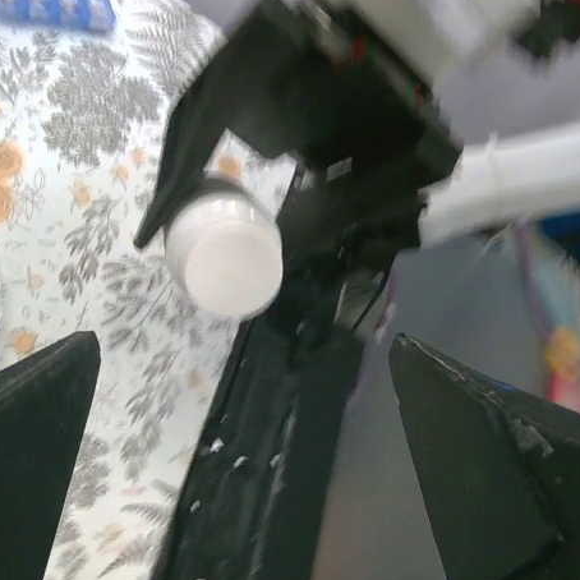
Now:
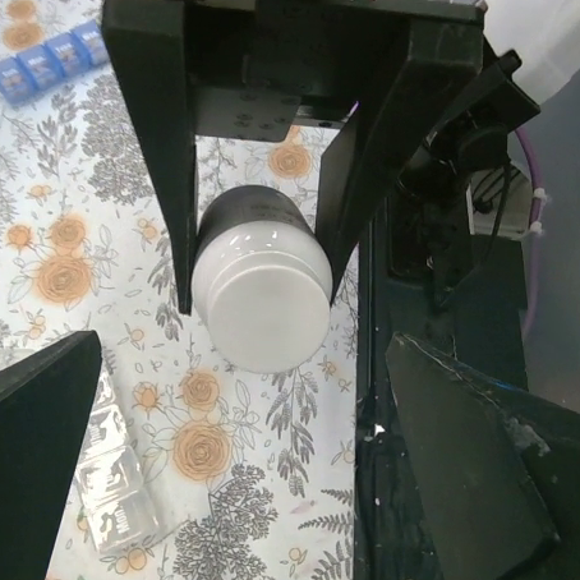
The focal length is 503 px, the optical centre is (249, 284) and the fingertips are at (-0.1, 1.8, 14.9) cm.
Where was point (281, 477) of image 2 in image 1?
[122, 458]
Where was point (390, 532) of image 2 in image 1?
[196, 536]
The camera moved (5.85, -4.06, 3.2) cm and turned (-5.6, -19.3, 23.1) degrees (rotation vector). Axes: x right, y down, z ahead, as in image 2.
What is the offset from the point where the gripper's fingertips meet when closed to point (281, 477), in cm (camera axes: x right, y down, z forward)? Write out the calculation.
Same point in image 1: (122, 458)
Lens distortion: small
Without the rotation = (122, 458) rotated by (5.6, 19.3, -23.1) degrees = (357, 406)
Parallax in x = 357 − 281 = 76 px
Pixels from centre = 357 − 249 = 108 px
Depth = (focal length × move right − pixels from centre × move ahead) ÷ parallax = (503 × 5.85 − 108 × 3.2) ÷ 76 = (2942.55 − 345.6) ÷ 76 = 2596.95 ÷ 76 = 34.2 cm
Right of the camera = (x − centre x) × depth ÷ focal length = (281 − 249) × 34.2 ÷ 503 = 2.2 cm
Down from the camera = (y − centre y) × depth ÷ focal length = (477 − 284) × 34.2 ÷ 503 = 13.1 cm
Offset = (right, down, depth) − fingertips = (2.2, 13.1, 34.2) − (-0.1, 1.8, 14.9) = (2.3, 11.3, 19.3) cm
Is that point where the fingertips would close? no
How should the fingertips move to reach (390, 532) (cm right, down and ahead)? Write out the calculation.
Same point in image 1: (196, 536)
Lens distortion: small
Without the rotation = (196, 536) rotated by (5.6, 19.3, -23.1) degrees = (458, 456)
Parallax in y = 456 − 532 = -76 px
Pixels from centre = 456 − 284 = 172 px
Depth = (focal length × move down − pixels from centre × move ahead) ÷ parallax = (503 × (-4.06) − 172 × 3.2) ÷ (-76) = (-2042.18 − 550.4) ÷ (-76) = -2592.58 ÷ (-76) = 34.1 cm
Right of the camera ≈ 9.7 cm
Down from the camera ≈ 17.0 cm
Offset = (right, down, depth) − fingertips = (9.7, 17.0, 34.1) − (-0.1, 1.8, 14.9) = (9.8, 15.2, 19.2) cm
Is that point where the fingertips would close? no
